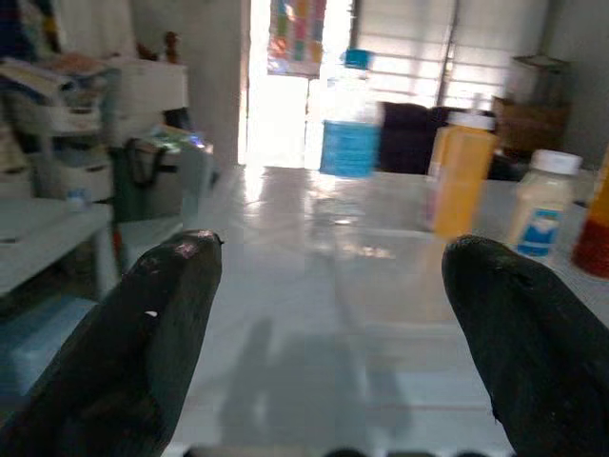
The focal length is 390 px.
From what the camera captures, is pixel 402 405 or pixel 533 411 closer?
pixel 533 411

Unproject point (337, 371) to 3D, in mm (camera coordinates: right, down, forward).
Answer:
(19, 97, 260)

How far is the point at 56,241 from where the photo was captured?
41.36 inches

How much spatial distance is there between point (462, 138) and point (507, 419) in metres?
0.343

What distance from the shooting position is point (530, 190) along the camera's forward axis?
1.340ft

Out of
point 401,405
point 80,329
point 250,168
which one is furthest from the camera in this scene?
point 250,168

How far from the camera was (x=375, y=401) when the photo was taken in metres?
0.238

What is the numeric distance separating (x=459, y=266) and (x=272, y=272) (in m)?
0.307

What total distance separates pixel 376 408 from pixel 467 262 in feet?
0.573

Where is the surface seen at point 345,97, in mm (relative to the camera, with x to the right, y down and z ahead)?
(35, -127, 375)

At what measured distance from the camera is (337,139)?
1.244ft

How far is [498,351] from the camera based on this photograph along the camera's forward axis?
7.6 centimetres

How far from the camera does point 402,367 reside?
0.265 m

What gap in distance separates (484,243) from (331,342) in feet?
0.708

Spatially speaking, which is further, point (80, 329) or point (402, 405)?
point (402, 405)

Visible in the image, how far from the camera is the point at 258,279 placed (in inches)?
14.75

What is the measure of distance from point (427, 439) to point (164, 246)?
0.200 metres

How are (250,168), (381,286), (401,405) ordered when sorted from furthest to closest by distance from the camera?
(250,168), (381,286), (401,405)

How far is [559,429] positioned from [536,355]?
0.44 inches

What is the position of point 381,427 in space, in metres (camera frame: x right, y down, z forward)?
(0.041, 0.114, 0.221)

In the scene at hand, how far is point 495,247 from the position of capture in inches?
3.43

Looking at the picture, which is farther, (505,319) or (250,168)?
(250,168)

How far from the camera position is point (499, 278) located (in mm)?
76
